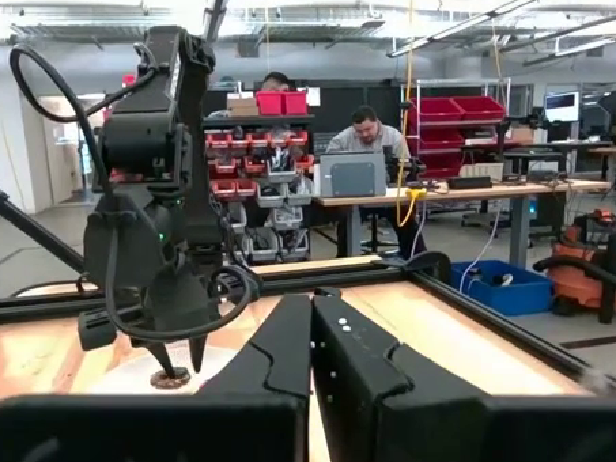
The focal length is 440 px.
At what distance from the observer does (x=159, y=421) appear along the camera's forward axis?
3.4 cm

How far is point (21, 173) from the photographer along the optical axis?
14.216ft

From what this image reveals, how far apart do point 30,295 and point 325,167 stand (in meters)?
1.757

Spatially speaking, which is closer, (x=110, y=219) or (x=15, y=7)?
(x=110, y=219)

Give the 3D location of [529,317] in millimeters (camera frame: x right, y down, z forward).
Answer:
(1210, 474, 2537)

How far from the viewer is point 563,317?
2523mm

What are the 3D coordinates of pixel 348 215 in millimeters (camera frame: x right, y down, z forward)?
(227, -90, 2561)

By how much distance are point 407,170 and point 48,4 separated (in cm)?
384.6

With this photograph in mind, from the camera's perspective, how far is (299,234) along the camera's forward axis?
2299 mm

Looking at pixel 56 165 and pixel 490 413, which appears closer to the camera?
pixel 490 413

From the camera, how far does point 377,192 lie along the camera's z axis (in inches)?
91.85

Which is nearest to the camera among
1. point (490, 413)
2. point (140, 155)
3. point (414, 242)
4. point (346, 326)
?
point (490, 413)

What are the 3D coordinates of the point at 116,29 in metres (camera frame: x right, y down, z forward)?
(-1.969, -2.076, 4.319)

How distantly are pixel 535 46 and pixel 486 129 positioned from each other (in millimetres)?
2359

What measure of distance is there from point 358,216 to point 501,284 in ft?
3.054

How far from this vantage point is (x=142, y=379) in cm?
46.0

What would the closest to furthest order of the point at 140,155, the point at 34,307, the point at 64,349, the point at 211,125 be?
the point at 140,155 < the point at 64,349 < the point at 34,307 < the point at 211,125

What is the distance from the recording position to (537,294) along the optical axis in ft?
8.434

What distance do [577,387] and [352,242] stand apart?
2.162m

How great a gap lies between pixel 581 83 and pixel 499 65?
1.023m

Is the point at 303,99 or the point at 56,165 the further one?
the point at 56,165

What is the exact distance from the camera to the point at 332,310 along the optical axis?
0.302ft

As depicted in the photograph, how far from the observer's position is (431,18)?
481.4 cm
